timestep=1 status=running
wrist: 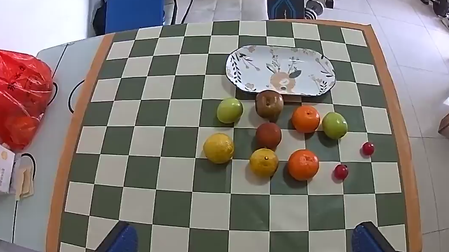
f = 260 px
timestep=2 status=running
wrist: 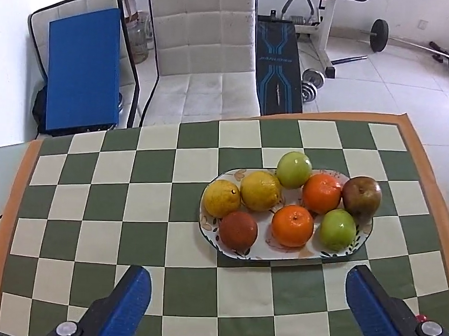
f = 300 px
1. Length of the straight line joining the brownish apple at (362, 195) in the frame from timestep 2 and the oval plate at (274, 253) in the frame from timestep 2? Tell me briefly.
Straight line: 15.7 cm.
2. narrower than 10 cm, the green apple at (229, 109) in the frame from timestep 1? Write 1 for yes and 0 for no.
1
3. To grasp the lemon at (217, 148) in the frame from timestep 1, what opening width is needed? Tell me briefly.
About 6.5 cm, judging by the image.
